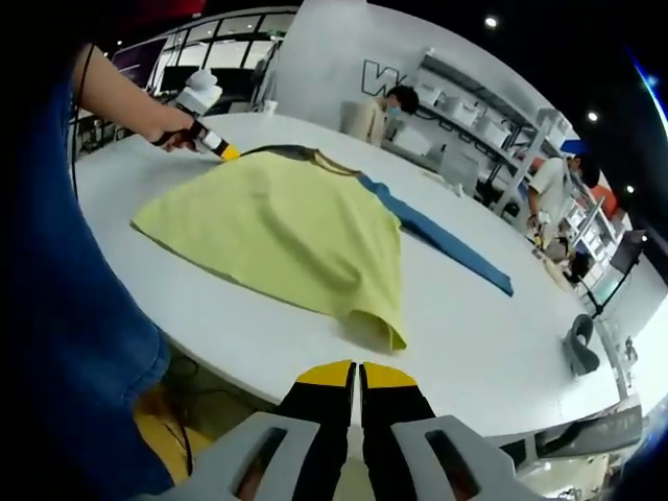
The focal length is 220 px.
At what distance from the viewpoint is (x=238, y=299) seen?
16.6 cm

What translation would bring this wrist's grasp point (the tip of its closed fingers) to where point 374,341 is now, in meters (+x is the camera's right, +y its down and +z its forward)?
(0.011, 0.014, 0.055)

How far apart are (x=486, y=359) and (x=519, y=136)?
3.25 metres

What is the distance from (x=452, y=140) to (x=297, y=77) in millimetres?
2077

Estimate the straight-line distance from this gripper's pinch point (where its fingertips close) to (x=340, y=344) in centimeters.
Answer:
4.8

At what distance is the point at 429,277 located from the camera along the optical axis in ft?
0.97

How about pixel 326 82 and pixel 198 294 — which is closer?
pixel 198 294

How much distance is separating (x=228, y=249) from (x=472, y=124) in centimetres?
262.9

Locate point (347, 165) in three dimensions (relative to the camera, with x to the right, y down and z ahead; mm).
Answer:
(-3, -260, 559)

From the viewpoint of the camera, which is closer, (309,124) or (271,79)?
(309,124)

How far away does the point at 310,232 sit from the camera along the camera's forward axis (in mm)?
262

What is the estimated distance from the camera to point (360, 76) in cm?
199.1

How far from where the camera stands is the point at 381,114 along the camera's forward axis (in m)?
1.33

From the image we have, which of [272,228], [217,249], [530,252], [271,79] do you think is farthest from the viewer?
[271,79]

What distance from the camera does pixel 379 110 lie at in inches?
51.46

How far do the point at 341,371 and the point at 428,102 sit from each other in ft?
7.82

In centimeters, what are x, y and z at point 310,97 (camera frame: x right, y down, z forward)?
(-46.5, -202.9, 215.3)

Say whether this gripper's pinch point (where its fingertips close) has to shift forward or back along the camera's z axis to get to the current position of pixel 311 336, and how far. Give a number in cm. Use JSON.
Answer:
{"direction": "forward", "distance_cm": 4.0}

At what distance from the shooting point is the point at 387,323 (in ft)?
0.62

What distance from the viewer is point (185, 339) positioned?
12.1 cm

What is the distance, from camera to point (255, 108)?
2.07 m

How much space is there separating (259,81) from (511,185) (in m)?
3.09

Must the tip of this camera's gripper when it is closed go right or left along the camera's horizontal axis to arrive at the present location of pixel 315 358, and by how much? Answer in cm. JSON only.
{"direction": "left", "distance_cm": 3.6}

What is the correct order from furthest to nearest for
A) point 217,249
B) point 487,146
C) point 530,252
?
point 487,146 > point 530,252 > point 217,249

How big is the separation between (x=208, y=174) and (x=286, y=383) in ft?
1.04

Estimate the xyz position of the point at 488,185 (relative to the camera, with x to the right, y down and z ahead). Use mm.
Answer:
(1687, -916, 2149)

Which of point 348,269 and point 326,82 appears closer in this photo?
point 348,269
